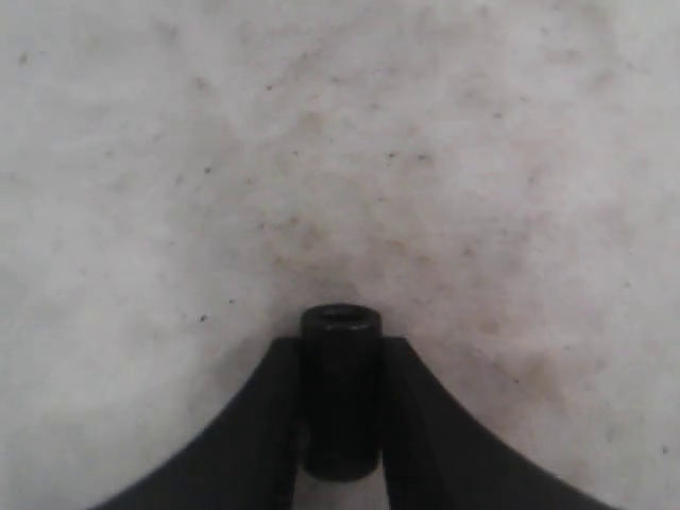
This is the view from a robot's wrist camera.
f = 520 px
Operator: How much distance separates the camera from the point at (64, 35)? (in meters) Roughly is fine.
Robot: 0.11 meters
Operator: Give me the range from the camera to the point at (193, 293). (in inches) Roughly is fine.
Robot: 5 inches
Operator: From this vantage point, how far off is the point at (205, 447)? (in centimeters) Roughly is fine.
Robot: 7 centimeters
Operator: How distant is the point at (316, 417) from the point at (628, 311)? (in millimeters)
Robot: 79 millimeters
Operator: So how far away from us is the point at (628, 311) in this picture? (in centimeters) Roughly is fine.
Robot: 13 centimeters
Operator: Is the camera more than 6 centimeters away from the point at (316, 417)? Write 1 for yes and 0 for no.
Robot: 1
